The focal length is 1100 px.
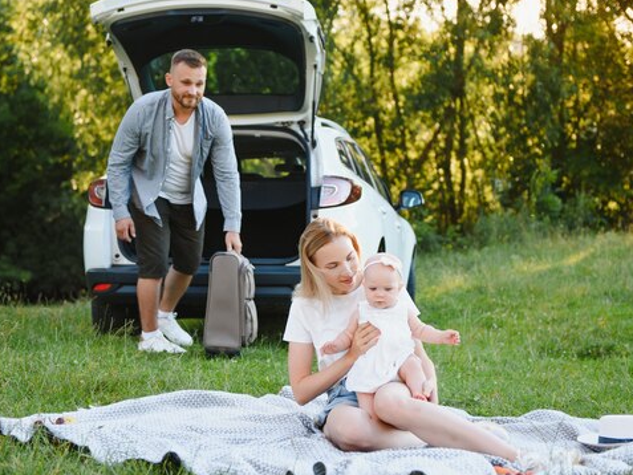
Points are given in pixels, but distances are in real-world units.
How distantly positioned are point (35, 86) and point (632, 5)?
39.2ft

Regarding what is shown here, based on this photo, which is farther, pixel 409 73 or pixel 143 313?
pixel 409 73

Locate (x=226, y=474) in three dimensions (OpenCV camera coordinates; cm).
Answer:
(-29, 76, 354)

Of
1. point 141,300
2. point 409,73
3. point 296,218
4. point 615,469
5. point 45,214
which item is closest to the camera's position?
point 615,469

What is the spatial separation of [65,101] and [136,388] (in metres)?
12.5

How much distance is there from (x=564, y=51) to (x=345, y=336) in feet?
39.0

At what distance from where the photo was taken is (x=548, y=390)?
5363mm

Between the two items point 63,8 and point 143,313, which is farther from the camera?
point 63,8

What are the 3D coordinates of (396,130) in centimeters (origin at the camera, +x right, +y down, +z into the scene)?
(108, -145, 1493)

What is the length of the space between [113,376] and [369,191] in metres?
2.57

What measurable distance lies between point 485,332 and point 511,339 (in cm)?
29

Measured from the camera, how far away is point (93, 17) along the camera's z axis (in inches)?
245

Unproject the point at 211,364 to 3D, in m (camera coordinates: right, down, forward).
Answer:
(-0.56, 0.68, 5.96)

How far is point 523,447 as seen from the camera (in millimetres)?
4001

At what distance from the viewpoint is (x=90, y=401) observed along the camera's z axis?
4.87 meters

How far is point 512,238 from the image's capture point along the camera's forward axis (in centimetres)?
1347

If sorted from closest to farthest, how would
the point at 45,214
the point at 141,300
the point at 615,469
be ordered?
the point at 615,469 → the point at 141,300 → the point at 45,214

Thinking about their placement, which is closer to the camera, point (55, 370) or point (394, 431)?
point (394, 431)

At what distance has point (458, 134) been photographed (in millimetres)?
14695

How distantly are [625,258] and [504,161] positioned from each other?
467cm

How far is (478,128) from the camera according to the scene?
14925 mm

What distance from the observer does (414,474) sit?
3246 millimetres

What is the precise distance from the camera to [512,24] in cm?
1399
